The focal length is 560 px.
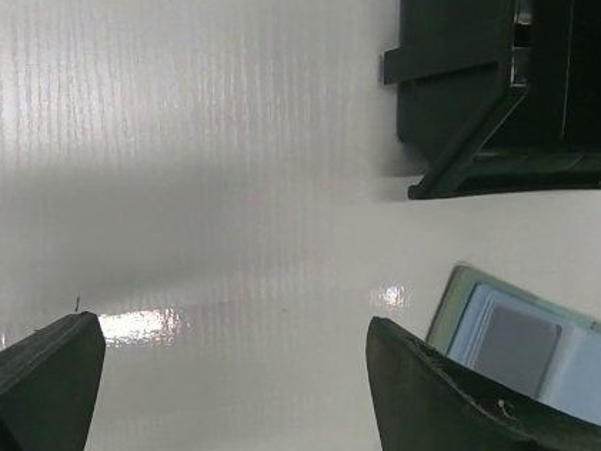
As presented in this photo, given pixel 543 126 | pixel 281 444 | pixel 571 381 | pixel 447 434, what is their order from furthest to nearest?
pixel 571 381 → pixel 543 126 → pixel 281 444 → pixel 447 434

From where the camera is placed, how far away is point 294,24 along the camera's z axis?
237mm

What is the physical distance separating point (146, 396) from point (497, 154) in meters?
0.175

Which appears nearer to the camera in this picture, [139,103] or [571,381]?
[139,103]

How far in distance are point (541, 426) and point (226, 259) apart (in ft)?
0.571

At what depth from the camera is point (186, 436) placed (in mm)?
244

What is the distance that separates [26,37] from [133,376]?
0.139m

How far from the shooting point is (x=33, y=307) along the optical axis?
21.2cm

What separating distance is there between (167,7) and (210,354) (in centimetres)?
14.3

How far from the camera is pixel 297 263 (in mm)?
252

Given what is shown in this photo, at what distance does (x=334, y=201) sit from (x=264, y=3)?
0.088 m

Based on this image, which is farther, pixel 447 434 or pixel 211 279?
pixel 211 279

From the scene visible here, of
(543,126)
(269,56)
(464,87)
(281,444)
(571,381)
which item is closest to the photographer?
(464,87)

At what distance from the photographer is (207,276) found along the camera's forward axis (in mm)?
237

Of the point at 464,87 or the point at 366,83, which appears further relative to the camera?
the point at 366,83

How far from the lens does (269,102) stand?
0.237 metres

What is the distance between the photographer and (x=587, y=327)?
1.076ft

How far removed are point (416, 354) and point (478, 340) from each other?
202 millimetres

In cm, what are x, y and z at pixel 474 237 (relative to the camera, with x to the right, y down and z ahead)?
(8.6, 0.6, 28.9)

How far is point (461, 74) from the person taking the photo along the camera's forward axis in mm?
205

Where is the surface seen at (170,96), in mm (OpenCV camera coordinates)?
(-52, -51, 220)

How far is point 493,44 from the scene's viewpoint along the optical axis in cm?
18.6

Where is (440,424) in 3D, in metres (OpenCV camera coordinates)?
(0.022, 0.032, 0.090)
